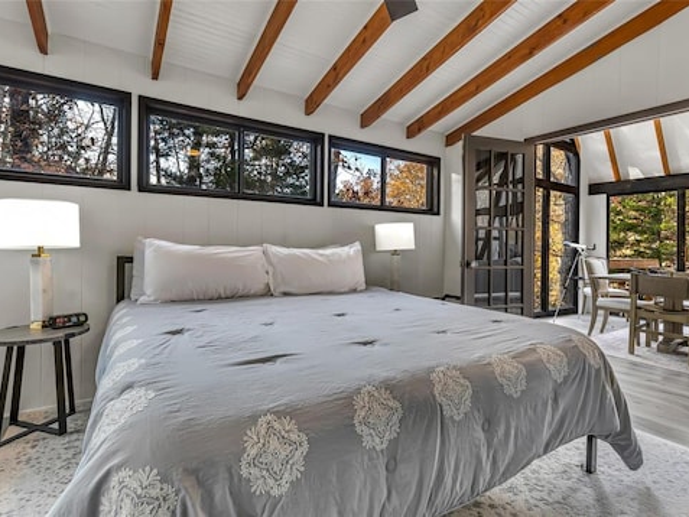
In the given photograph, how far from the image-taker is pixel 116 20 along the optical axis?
98.6 inches

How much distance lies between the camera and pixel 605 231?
6622mm

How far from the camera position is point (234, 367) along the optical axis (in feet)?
3.73

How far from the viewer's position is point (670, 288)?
3.62 m

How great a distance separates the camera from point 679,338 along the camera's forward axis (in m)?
3.67

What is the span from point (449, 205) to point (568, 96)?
1602 mm

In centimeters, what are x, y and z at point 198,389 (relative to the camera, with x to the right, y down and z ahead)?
(-38, 34, 97)

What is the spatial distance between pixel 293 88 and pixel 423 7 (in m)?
1.30

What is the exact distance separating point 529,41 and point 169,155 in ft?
10.2

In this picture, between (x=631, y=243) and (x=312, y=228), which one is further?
(x=631, y=243)

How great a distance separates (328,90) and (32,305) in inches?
104

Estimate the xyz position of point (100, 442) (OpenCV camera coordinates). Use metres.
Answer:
(-0.53, 0.40, 0.82)

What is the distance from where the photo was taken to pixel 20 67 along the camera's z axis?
244 cm

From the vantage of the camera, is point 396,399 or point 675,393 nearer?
point 396,399

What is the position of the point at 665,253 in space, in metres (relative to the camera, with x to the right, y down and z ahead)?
(5.53, -0.09, 6.50)

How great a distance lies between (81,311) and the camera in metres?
2.64

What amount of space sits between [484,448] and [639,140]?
22.3 feet

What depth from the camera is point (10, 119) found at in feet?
8.16

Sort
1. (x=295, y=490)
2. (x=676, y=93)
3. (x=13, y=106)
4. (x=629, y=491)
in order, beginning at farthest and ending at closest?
1. (x=676, y=93)
2. (x=13, y=106)
3. (x=629, y=491)
4. (x=295, y=490)

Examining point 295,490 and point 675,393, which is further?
point 675,393

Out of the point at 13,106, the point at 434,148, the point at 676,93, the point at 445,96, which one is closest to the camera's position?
the point at 13,106

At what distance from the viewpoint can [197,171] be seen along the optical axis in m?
3.15

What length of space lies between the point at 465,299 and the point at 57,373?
3.22 m
